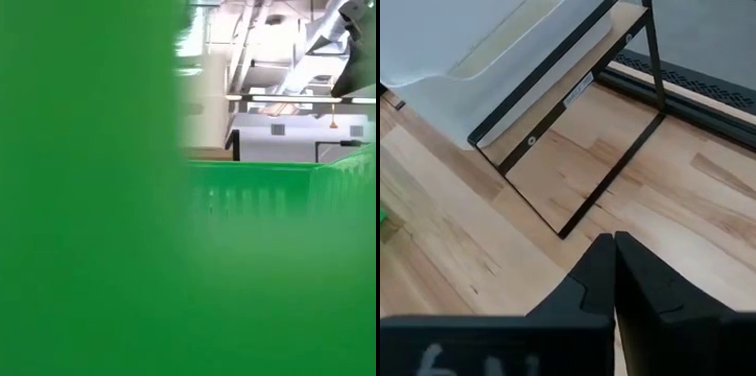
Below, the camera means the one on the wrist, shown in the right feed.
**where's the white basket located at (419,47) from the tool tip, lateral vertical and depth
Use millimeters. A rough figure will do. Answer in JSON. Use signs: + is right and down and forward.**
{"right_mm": -118, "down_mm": -66, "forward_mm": 150}

